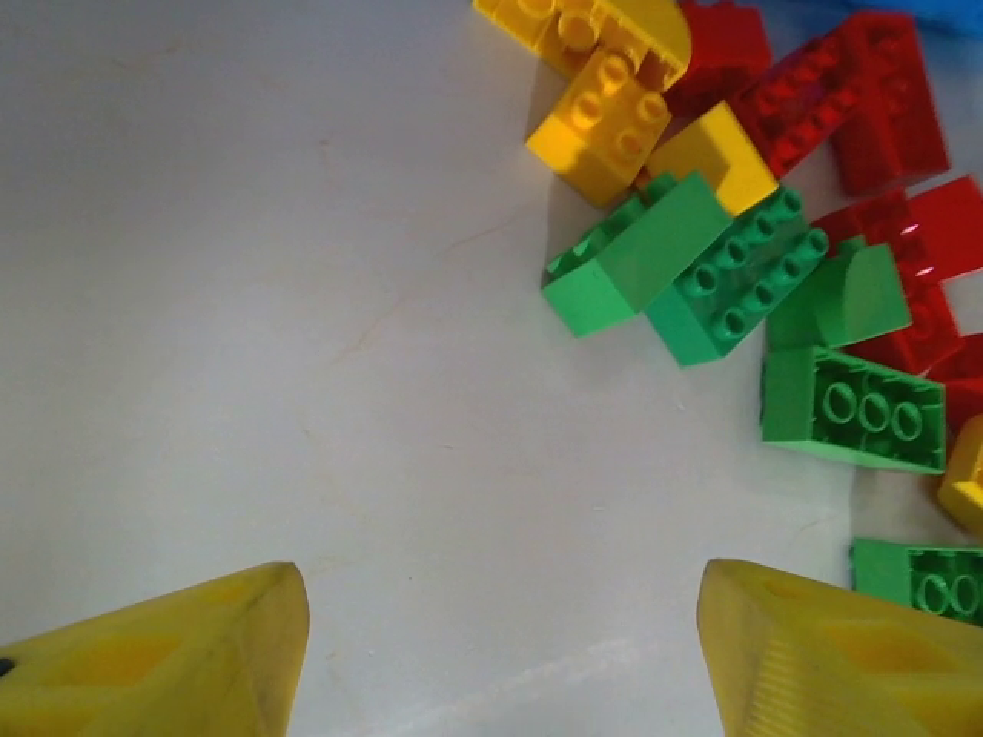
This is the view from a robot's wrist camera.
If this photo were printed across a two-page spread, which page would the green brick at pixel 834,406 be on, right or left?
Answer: Right
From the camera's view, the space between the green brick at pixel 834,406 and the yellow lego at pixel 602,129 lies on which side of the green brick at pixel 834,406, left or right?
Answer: Left
